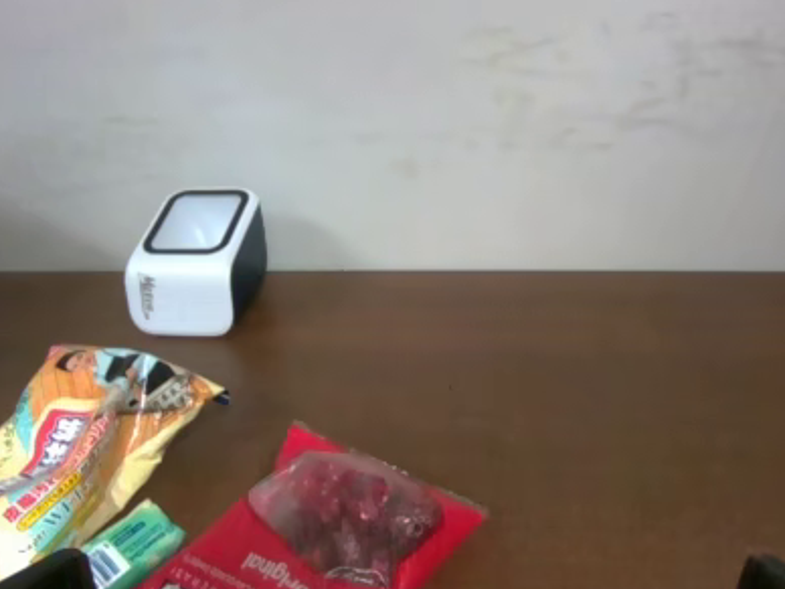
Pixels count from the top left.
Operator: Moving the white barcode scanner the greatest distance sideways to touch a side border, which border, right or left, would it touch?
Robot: Right
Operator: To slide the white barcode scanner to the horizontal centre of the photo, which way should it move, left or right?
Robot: Right
